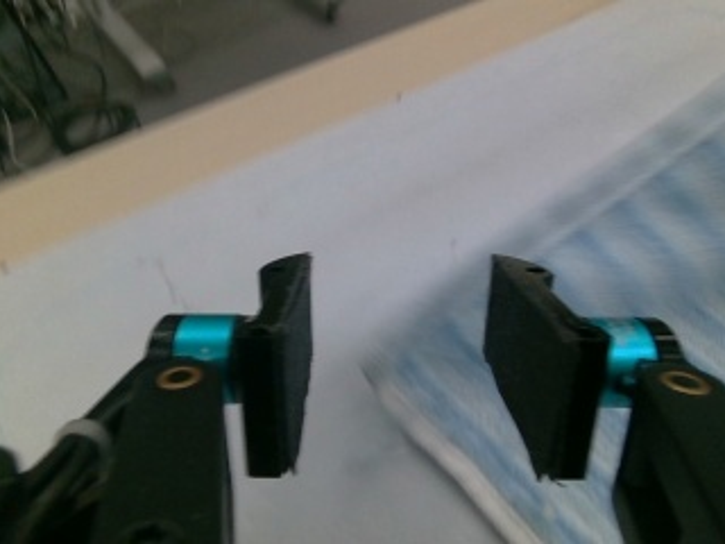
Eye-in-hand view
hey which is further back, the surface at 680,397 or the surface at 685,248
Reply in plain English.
Of the surface at 680,397 and the surface at 685,248, the more remote from the camera is the surface at 685,248.
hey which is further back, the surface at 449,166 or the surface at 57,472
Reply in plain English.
Of the surface at 449,166 and the surface at 57,472, the more remote from the camera is the surface at 449,166.
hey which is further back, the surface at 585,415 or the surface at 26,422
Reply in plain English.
Of the surface at 585,415 and the surface at 26,422, the more remote from the camera is the surface at 26,422.
